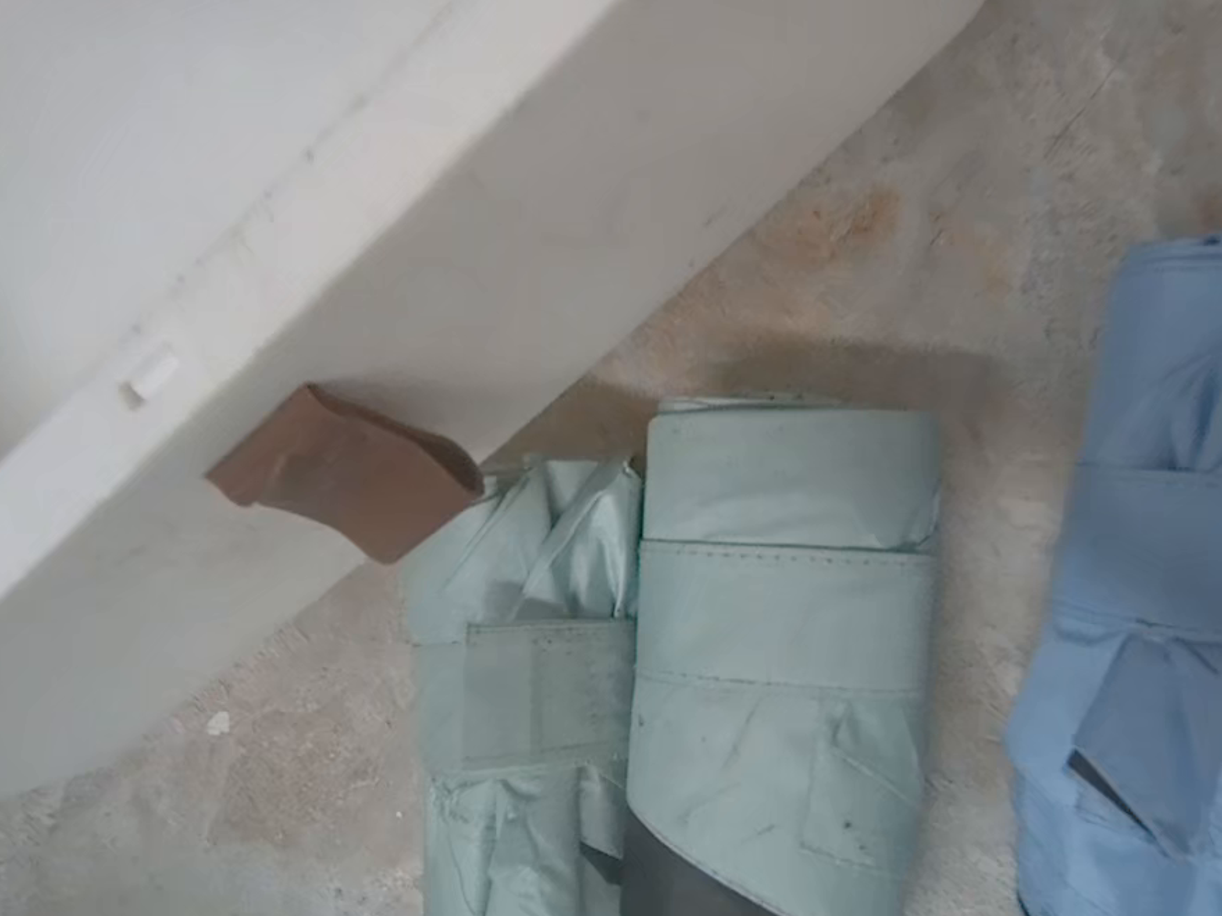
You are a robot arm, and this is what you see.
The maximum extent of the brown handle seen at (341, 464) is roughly 3 cm.
